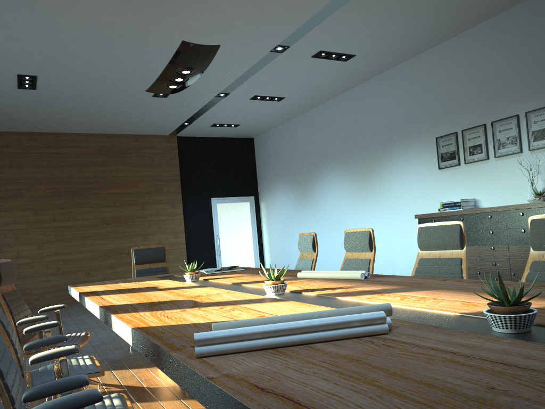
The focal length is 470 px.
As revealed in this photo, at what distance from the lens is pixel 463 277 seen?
10.7 feet

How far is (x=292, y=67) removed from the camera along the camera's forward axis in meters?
7.40

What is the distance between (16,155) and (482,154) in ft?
29.1

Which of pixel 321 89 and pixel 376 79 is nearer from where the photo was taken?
pixel 376 79

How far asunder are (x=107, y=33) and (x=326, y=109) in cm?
495

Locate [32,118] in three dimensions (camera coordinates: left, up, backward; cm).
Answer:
(456, 205, -897)

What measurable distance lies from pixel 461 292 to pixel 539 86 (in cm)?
466

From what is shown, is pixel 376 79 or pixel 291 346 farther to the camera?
pixel 376 79

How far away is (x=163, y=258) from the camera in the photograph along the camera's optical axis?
18.4 ft

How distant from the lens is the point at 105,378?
13.6 feet

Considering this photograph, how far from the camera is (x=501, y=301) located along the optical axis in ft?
4.69

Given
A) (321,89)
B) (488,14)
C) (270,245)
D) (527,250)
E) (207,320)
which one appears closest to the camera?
(207,320)

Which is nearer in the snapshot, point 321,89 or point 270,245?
point 321,89

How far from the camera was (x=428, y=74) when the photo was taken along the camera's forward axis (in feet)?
23.5

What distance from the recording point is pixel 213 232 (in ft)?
38.9

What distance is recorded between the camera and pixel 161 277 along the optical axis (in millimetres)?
4852

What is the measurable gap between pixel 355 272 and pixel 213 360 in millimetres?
1891

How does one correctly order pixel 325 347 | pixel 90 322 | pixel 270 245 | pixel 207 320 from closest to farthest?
1. pixel 325 347
2. pixel 207 320
3. pixel 90 322
4. pixel 270 245

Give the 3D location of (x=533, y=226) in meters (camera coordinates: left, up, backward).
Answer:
(-1.49, 0.00, -2.69)

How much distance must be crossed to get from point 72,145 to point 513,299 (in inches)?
411

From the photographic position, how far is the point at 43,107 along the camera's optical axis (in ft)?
27.5

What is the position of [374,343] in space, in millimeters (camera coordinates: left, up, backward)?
(-299, -343, -1382)

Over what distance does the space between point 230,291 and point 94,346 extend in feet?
10.8
